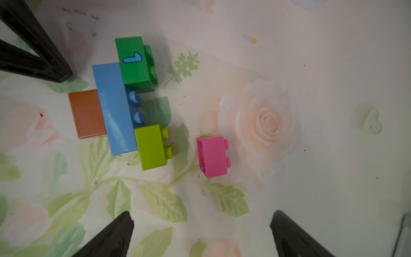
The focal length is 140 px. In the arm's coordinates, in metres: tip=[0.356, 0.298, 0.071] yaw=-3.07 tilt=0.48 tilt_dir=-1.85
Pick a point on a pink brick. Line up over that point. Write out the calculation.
Pink brick: at (214, 156)
Spot straight below the gripper: (192, 183)
Gap right in the picture: about 0.015 m
Gap up in the picture: about 0.032 m
Picture right, in the arm's axes = (cos(yaw), sin(yaw)) = (cos(-3.07), sin(-3.07)) = (-0.997, -0.072)
Picture up, in the arm's axes = (-sin(yaw), cos(yaw)) = (0.072, -0.997)
Move = gap right * picture right + gap up * picture up = 0.015 * (-0.997, -0.072) + 0.032 * (0.072, -0.997) = (-0.013, -0.033) m
Goal = tip + move = (0.356, 0.298) + (-0.013, -0.033) = (0.343, 0.265) m
Length of the move = sqrt((-0.013)^2 + (-0.033)^2) = 0.035 m
Lined up to begin with (within 0.02 m)? 0.035 >= 0.02, so no
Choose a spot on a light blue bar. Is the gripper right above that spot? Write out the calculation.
Light blue bar: at (113, 109)
Spot straight below the gripper: (192, 183)
Gap right in the picture: about -0.065 m
Gap up in the picture: about 0.068 m
Picture right, in the arm's axes = (cos(yaw), sin(yaw)) = (cos(-3.07), sin(-3.07)) = (-0.997, -0.072)
Picture up, in the arm's axes = (-sin(yaw), cos(yaw)) = (0.072, -0.997)
Move = gap right * picture right + gap up * picture up = -0.065 * (-0.997, -0.072) + 0.068 * (0.072, -0.997) = (0.070, -0.063) m
Goal = tip + move = (0.356, 0.298) + (0.070, -0.063) = (0.426, 0.235) m
Length of the move = sqrt(0.070^2 + (-0.063)^2) = 0.094 m
Lined up (within 0.02 m)? 0.094 >= 0.02, so no
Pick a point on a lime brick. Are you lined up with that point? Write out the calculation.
Lime brick: at (150, 146)
Spot straight below the gripper: (192, 183)
Gap right in the picture: about -0.038 m
Gap up in the picture: about 0.041 m
Picture right, in the arm's axes = (cos(yaw), sin(yaw)) = (cos(-3.07), sin(-3.07)) = (-0.997, -0.072)
Picture up, in the arm's axes = (-sin(yaw), cos(yaw)) = (0.072, -0.997)
Move = gap right * picture right + gap up * picture up = -0.038 * (-0.997, -0.072) + 0.041 * (0.072, -0.997) = (0.041, -0.038) m
Goal = tip + move = (0.356, 0.298) + (0.041, -0.038) = (0.397, 0.260) m
Length of the move = sqrt(0.041^2 + (-0.038)^2) = 0.056 m
Lined up (within 0.02 m)? 0.056 >= 0.02, so no
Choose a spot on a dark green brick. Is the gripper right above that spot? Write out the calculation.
Dark green brick: at (133, 64)
Spot straight below the gripper: (192, 183)
Gap right in the picture: about -0.051 m
Gap up in the picture: about 0.102 m
Picture right, in the arm's axes = (cos(yaw), sin(yaw)) = (cos(-3.07), sin(-3.07)) = (-0.997, -0.072)
Picture up, in the arm's axes = (-sin(yaw), cos(yaw)) = (0.072, -0.997)
Move = gap right * picture right + gap up * picture up = -0.051 * (-0.997, -0.072) + 0.102 * (0.072, -0.997) = (0.058, -0.098) m
Goal = tip + move = (0.356, 0.298) + (0.058, -0.098) = (0.414, 0.200) m
Length of the move = sqrt(0.058^2 + (-0.098)^2) = 0.114 m
Lined up (within 0.02 m)? 0.114 >= 0.02, so no
